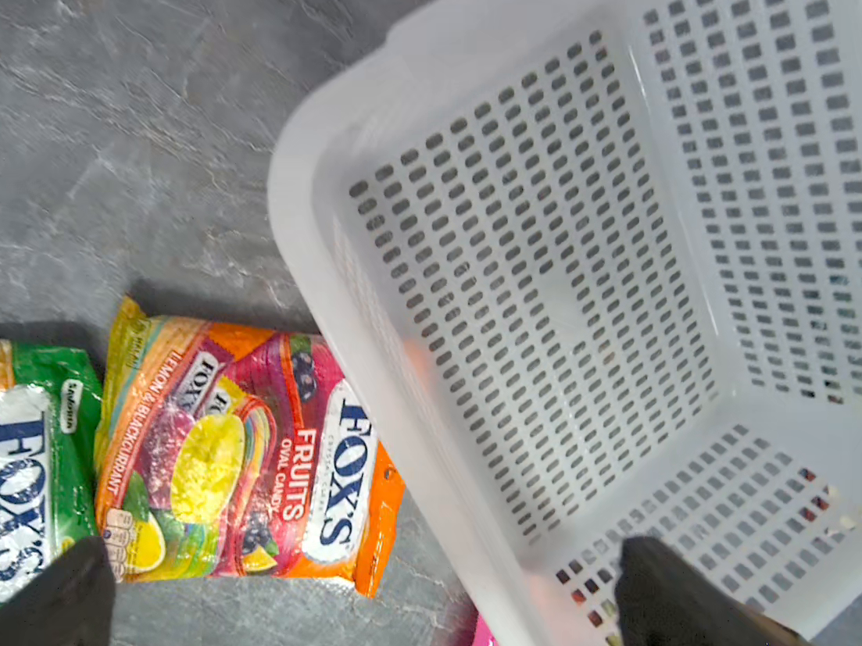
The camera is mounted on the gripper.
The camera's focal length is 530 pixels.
The left/right displacement of the white basket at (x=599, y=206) relative to the tool tip is 148 millimetres to the right.
Only counting the approach direction, the white basket is forward of the fingertip plane by 241 millimetres.
